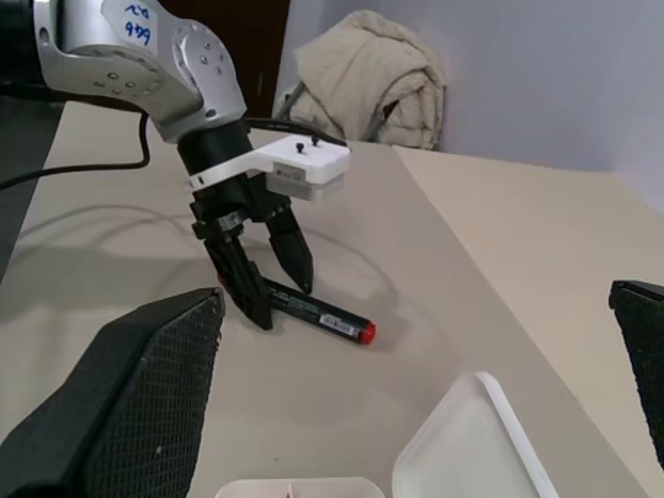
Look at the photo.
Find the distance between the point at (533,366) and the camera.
About 40.9 centimetres
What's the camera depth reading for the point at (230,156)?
About 37.3 centimetres
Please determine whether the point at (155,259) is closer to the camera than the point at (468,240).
Yes
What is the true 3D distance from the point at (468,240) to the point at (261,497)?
About 36.1 centimetres
